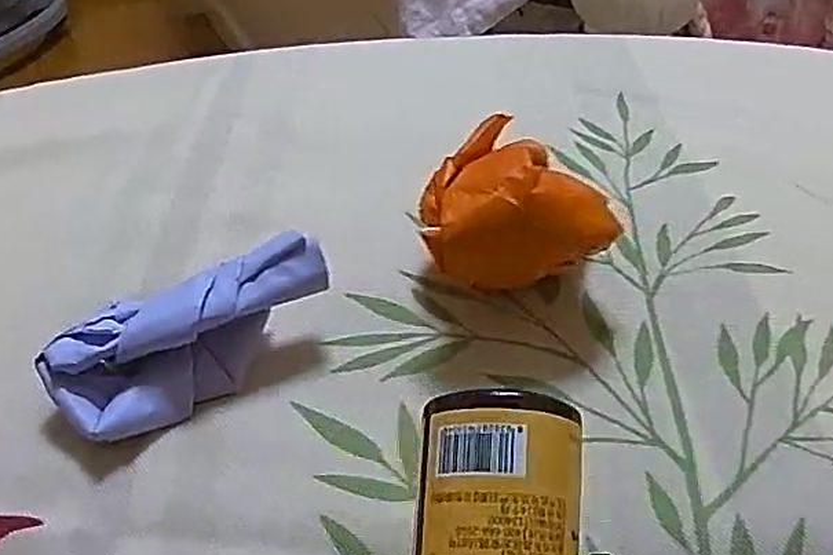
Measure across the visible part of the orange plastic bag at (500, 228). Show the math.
Physical span ~ 3.5 cm
Endpoints: (450, 279), (558, 171)
Span in pixels = sqrt((558 - 450)**2 + (279 - 171)**2) = 153 px
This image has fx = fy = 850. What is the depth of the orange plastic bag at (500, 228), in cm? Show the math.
Distance from the camera = focal length * physical span / span in pixels = 850 * 3.5 / 153 = 19.4 cm
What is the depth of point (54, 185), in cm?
26.5
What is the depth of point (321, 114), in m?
0.29
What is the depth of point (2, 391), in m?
0.20
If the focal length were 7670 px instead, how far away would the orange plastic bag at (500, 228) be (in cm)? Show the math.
Distance from the camera = focal length * physical span / span in pixels = 7670 * 3.5 / 153 = 175.5 cm
